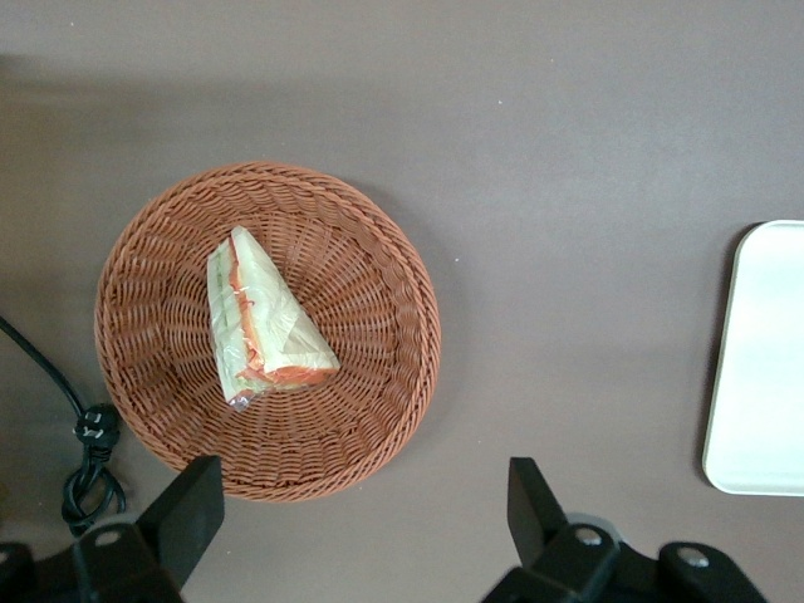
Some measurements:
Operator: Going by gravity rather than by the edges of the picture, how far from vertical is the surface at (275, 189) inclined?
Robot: approx. 30 degrees
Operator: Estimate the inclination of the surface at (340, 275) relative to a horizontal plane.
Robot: approx. 8 degrees
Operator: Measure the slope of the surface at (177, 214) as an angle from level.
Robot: approx. 60 degrees
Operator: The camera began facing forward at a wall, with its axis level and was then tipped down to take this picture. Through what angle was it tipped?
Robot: approx. 80 degrees
